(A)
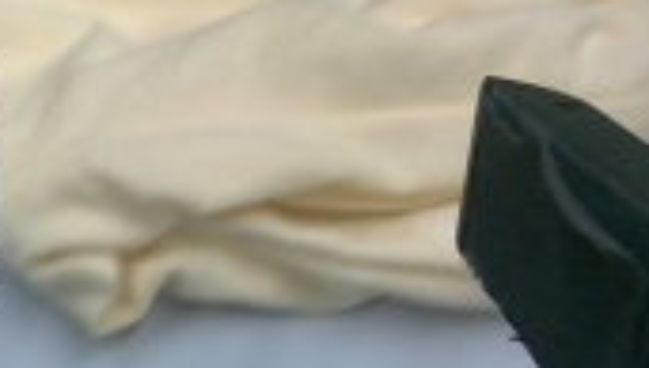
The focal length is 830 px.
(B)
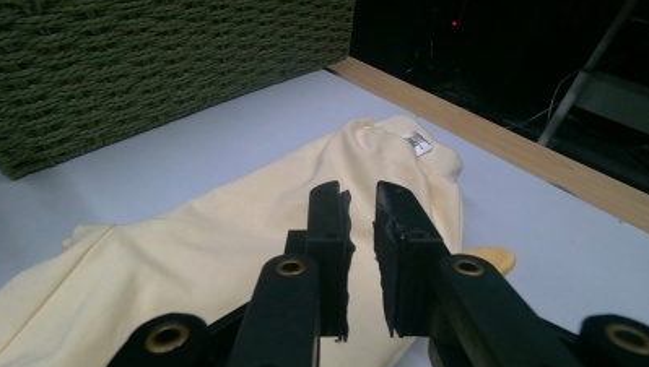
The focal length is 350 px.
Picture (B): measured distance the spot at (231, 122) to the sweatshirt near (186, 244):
6.6 in
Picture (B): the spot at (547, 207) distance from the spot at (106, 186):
13.7 in
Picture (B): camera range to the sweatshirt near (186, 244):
7.8 in
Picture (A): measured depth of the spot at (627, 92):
8.8 in
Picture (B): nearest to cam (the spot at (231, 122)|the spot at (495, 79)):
the spot at (231, 122)
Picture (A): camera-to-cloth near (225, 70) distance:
8.6 in
